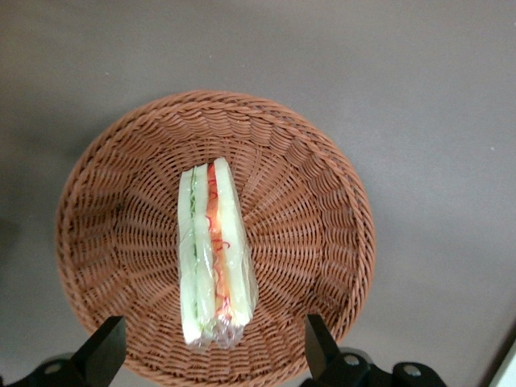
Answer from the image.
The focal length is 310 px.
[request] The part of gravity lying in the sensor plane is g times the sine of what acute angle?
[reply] 10 degrees
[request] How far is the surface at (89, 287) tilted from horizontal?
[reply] 57 degrees
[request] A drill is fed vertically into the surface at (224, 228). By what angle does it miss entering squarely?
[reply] 38 degrees
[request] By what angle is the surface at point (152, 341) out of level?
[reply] 51 degrees
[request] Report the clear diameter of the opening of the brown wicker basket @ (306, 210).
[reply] 26.5 centimetres
